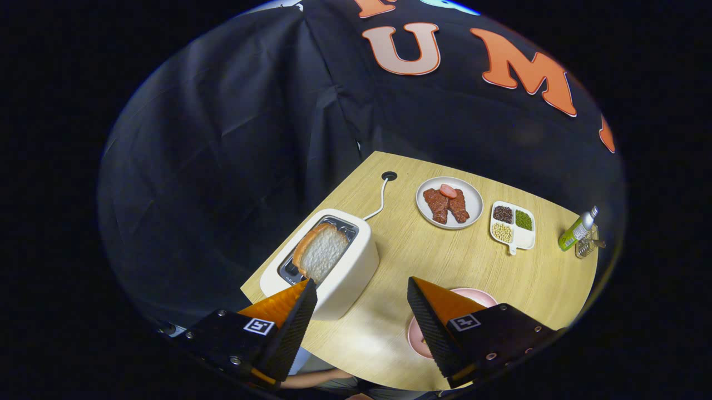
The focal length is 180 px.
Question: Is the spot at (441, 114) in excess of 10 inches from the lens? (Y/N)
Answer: Y.

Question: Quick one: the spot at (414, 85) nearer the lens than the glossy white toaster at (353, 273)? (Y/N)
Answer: N.

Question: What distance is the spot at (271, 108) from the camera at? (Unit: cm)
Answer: 63.8 centimeters.

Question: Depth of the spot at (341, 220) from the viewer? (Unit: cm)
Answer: 30.9 centimeters.

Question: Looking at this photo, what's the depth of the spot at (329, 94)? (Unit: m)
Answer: 0.746 meters.

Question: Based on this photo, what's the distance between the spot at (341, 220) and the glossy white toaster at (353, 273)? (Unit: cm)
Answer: 10.3 centimeters.

